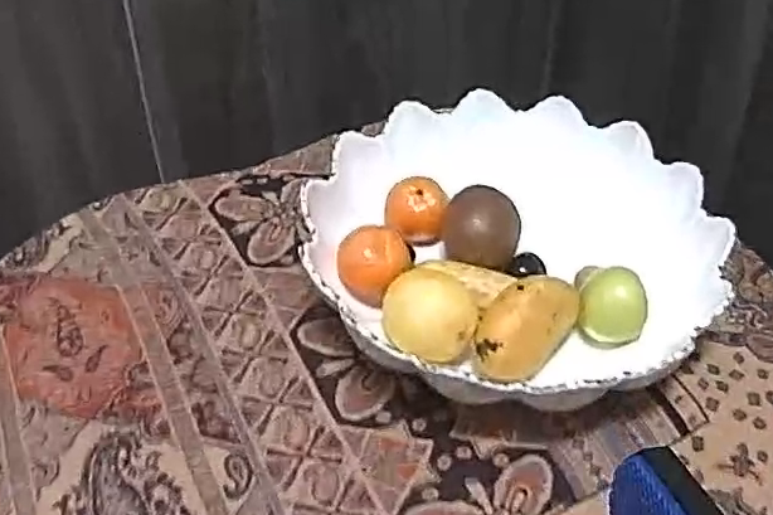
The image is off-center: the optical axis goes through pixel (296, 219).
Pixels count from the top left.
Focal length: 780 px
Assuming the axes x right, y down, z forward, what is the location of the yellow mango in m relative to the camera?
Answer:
(0.131, 0.056, 0.426)
